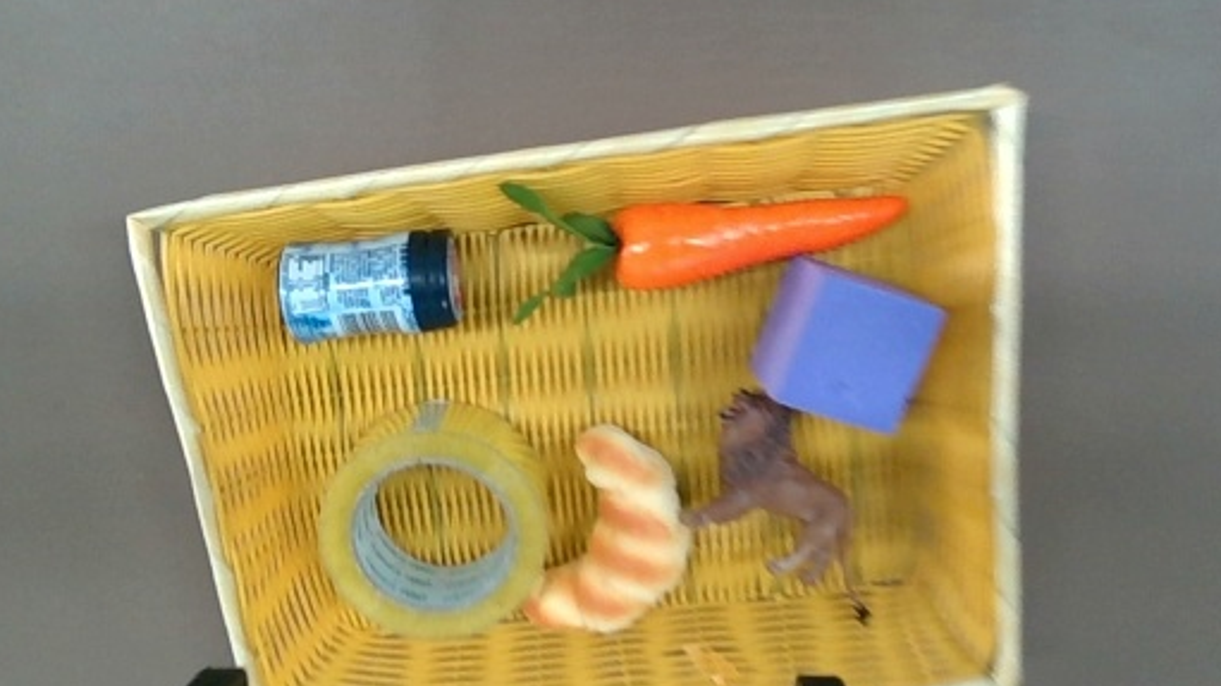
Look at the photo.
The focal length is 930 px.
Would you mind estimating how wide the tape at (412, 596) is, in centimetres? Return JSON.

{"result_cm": 10.8}

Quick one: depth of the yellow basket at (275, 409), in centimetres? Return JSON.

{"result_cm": 48.2}

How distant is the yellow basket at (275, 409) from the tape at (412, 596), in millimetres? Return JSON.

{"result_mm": 120}

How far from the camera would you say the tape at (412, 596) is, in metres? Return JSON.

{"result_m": 0.466}

